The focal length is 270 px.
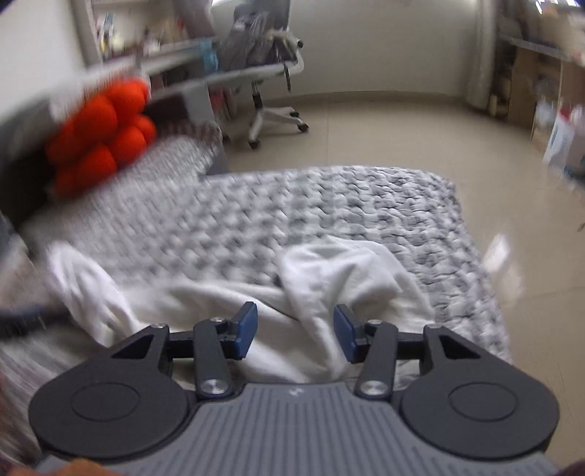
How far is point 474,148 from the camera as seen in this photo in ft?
4.070

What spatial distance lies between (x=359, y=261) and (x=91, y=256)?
360 mm

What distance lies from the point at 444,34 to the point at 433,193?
2111 mm

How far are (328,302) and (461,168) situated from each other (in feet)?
4.183

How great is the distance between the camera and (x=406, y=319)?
17.4 centimetres

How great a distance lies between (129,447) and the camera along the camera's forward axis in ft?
0.109

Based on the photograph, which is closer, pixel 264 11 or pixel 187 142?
pixel 187 142

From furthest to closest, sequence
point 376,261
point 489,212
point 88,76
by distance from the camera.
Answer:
point 489,212, point 88,76, point 376,261

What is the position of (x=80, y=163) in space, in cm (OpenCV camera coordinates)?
(-55.4, -20.6, 52.1)

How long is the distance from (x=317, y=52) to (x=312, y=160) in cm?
115.1

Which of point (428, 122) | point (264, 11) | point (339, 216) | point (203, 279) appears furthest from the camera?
point (428, 122)

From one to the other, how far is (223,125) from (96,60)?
110.8 centimetres

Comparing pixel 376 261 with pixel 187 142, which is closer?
pixel 376 261

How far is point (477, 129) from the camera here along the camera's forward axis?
56.88 inches

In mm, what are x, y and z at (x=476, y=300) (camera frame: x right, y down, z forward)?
(167, 52, 205)

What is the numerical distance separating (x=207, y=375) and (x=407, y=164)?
51.42 inches

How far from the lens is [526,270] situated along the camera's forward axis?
2.106ft

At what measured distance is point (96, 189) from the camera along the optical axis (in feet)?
1.755

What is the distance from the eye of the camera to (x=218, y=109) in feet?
5.963

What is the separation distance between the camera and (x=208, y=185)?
40.0 centimetres

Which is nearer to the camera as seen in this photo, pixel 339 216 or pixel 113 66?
pixel 339 216

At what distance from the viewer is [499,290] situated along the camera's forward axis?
24.58 inches

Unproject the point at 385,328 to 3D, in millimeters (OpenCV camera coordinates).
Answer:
(33, 31, 90)
